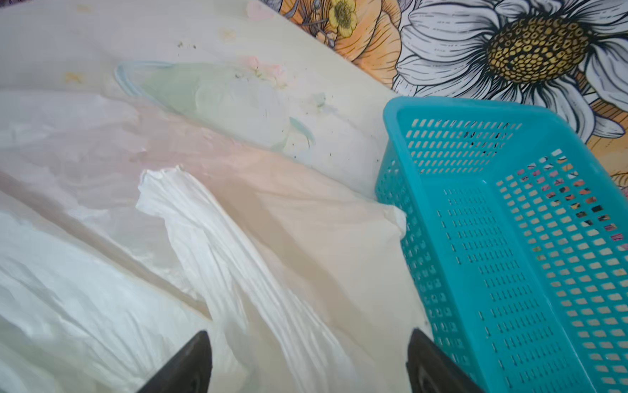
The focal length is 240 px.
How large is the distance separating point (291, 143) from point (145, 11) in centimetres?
31.5

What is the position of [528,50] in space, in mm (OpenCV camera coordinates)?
(287, -182, 336)

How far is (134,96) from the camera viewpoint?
0.301 metres

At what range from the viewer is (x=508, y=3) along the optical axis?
1.053ft

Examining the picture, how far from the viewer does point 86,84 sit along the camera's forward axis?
0.961ft

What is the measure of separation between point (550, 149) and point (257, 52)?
43.4 cm

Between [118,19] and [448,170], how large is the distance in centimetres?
52.5

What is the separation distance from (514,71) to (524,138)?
10.2 cm

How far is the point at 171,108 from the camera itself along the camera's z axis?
1.005 feet

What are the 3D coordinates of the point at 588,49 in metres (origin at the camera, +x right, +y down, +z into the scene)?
(0.333, -0.167, 0.307)

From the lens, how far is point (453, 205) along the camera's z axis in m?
0.339

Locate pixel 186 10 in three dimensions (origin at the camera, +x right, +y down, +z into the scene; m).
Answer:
(-0.213, -0.289, 0.406)

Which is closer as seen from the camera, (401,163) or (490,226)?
(401,163)

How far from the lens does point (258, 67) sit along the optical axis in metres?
0.383

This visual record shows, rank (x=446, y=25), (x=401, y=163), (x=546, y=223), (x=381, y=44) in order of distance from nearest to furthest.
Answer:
(x=401, y=163) < (x=546, y=223) < (x=446, y=25) < (x=381, y=44)

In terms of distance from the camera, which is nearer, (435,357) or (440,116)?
(435,357)

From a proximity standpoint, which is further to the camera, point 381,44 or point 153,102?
point 381,44

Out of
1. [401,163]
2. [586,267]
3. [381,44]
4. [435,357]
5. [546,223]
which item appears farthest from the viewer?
[381,44]

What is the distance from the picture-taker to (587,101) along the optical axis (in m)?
0.335

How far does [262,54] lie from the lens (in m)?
0.400

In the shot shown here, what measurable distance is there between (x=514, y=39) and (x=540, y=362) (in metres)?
0.377

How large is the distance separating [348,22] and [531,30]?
26.4cm

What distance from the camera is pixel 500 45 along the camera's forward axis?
348 millimetres
